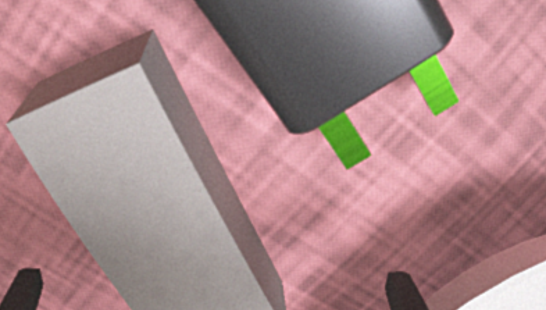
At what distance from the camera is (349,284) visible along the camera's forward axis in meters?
0.158

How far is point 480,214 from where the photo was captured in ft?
0.493

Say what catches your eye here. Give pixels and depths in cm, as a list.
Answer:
- block [153, 203]: 11.3 cm

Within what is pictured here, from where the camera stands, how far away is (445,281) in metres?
0.161

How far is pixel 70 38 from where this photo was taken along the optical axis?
4.63 inches

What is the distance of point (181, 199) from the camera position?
0.113 meters

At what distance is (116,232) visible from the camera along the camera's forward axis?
0.116 metres

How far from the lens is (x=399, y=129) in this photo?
13.5 centimetres

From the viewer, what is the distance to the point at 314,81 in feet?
0.327
